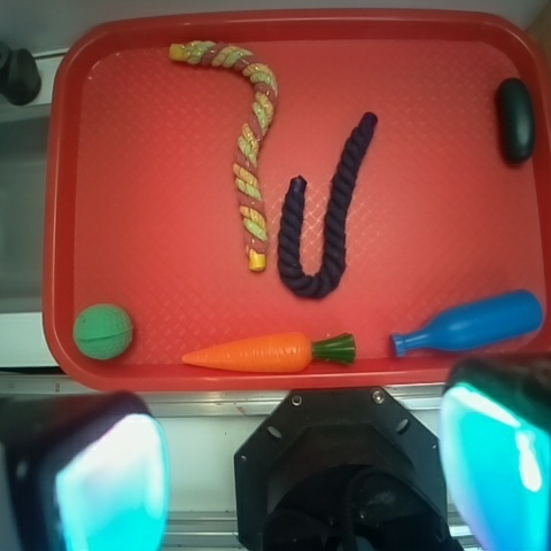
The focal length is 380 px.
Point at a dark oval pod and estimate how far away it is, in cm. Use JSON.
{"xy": [514, 121], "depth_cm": 29.7}
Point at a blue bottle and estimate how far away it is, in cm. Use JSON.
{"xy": [468, 324], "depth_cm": 27.0}
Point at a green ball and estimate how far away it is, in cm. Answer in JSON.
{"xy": [103, 333], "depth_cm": 27.3}
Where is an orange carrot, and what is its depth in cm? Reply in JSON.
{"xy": [253, 352], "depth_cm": 27.7}
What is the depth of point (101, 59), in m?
0.311
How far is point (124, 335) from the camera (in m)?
0.278
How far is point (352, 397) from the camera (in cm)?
27.0
